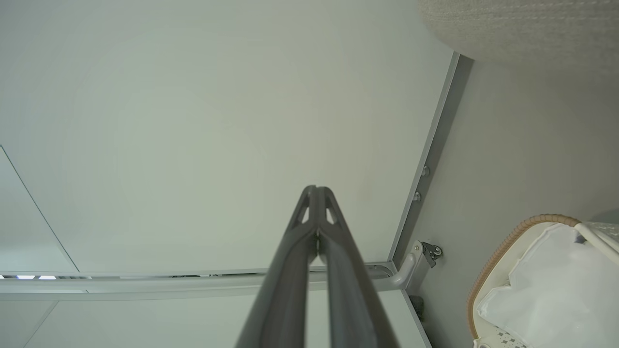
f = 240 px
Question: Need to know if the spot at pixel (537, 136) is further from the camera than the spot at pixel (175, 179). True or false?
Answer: False

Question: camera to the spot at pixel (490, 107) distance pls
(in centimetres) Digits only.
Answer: 55.8

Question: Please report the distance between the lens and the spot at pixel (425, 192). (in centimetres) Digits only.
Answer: 82.4

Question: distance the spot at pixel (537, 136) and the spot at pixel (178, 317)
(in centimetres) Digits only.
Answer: 101.0

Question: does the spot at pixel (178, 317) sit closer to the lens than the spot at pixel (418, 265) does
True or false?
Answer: True

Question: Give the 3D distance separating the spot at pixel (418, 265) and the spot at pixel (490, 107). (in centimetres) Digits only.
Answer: 57.1

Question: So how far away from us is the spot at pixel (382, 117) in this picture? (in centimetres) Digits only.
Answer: 64.7

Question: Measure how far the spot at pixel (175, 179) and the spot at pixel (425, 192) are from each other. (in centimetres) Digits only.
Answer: 80.7

